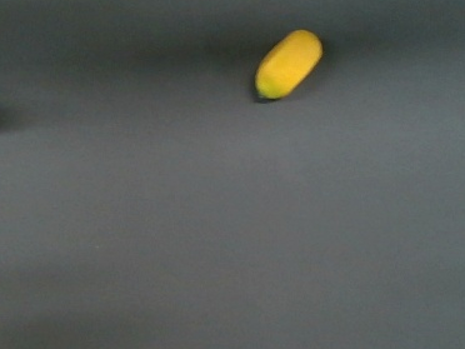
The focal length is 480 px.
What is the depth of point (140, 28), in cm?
55.3
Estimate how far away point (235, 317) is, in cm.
60.5
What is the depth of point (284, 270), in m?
0.599
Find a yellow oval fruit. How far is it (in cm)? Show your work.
Location: (294, 58)
Edges: (257, 94), (316, 35)
Size in pixels = sqrt((316 - 257)^2 + (94 - 35)^2) = 83 px
Real size ≈ 8.7 cm
Depth = focal length * real size / size in pixels = 480 * 8.7 / 83 = 50.3 cm
